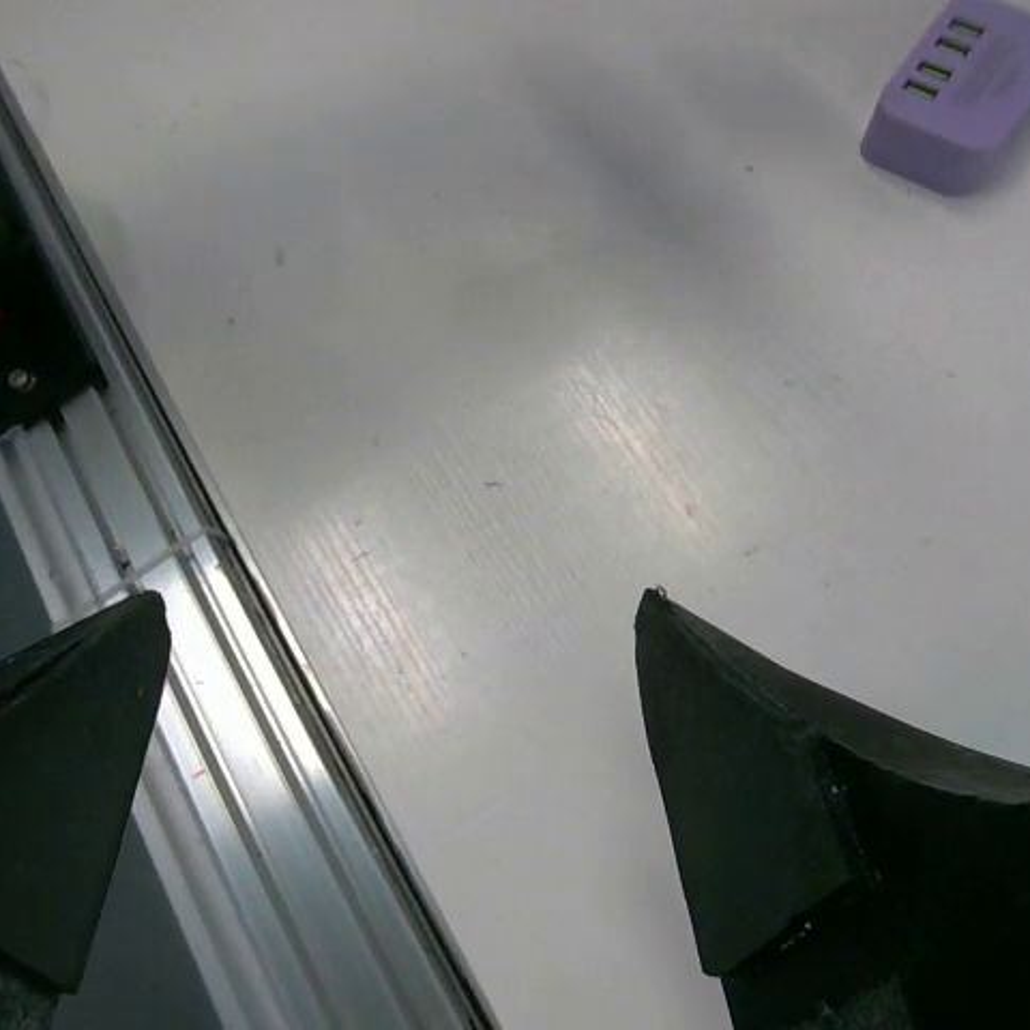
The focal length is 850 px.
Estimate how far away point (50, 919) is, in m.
0.105
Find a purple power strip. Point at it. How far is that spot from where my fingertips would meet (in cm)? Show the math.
Where the fingertips would meet: at (396, 615), depth ≈ 14.9 cm
Purple power strip: at (951, 108), depth ≈ 32.2 cm
Forward = object depth - fingertip depth = 32.2 - 14.9 = 17.3 cm
Right of the fingertips ≈ 20.8 cm
Down from the fingertips ≈ -17.4 cm
Straight-line distance = √(forward² + right² + down²) = √(17.3² + 20.8² + (-17.4)²) = 32.2 cm
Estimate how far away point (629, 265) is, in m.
0.373
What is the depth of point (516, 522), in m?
0.359
